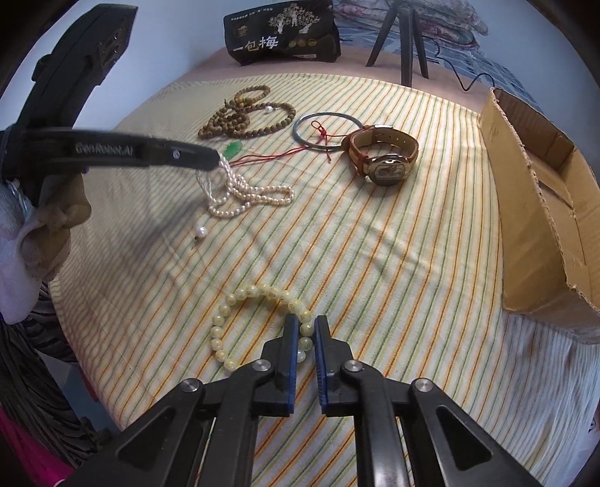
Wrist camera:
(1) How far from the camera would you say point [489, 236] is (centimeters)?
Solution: Somewhere near 13.5 cm.
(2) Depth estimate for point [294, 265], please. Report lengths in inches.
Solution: It's about 5.7 in away.
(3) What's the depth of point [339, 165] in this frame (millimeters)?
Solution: Its depth is about 177 mm.
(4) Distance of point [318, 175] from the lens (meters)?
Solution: 0.174 m, roughly.
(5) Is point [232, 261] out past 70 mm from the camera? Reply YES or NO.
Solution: YES
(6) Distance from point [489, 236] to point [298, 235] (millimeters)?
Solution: Approximately 150 mm.
